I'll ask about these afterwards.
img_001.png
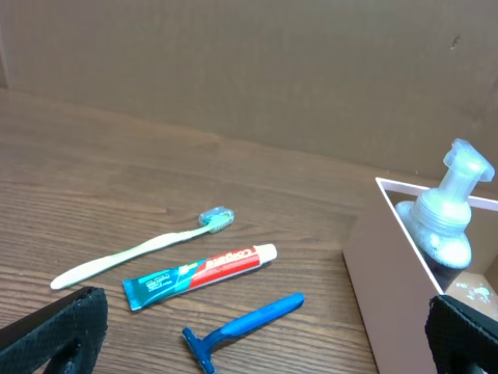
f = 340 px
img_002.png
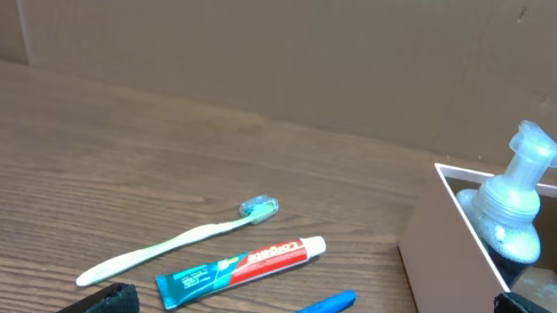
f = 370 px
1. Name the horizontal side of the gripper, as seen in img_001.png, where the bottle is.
right
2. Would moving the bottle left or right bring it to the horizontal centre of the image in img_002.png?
left
